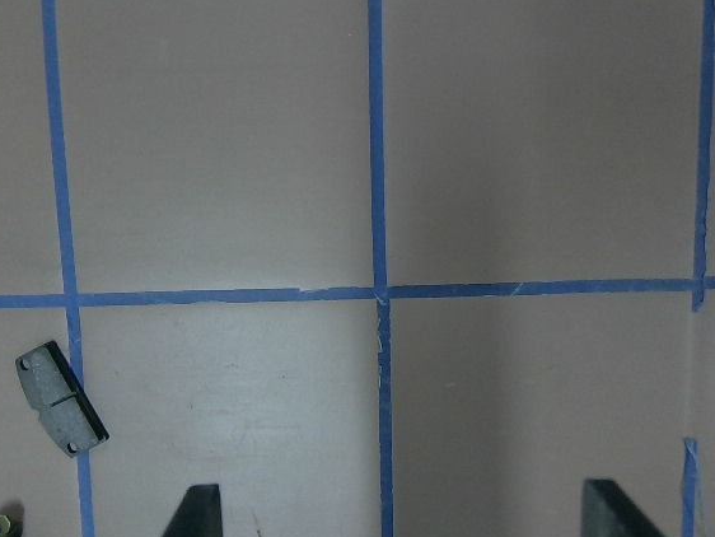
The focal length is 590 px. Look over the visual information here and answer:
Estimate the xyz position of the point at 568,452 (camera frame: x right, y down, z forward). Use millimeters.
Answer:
(166, 145, 465)

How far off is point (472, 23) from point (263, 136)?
175 mm

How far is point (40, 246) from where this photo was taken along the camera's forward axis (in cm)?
45.1

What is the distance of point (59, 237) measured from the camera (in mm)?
450

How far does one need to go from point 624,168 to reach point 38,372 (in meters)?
0.471

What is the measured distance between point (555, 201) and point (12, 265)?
0.418 m

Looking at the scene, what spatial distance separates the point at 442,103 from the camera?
17.43 inches

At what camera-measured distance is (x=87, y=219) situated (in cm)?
45.0

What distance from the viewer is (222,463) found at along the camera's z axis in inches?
18.33

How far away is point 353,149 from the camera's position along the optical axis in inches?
17.54

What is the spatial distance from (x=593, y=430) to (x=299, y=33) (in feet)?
1.242

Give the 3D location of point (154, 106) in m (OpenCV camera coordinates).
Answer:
(-0.152, -0.121, 0.443)

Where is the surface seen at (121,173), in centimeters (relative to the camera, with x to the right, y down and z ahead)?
(-17.9, -7.2, 44.7)

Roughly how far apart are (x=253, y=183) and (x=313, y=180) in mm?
45

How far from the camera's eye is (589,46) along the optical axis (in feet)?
1.441

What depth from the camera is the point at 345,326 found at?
1.498ft

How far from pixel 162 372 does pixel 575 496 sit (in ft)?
1.123

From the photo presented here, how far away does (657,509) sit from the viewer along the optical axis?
46.9cm
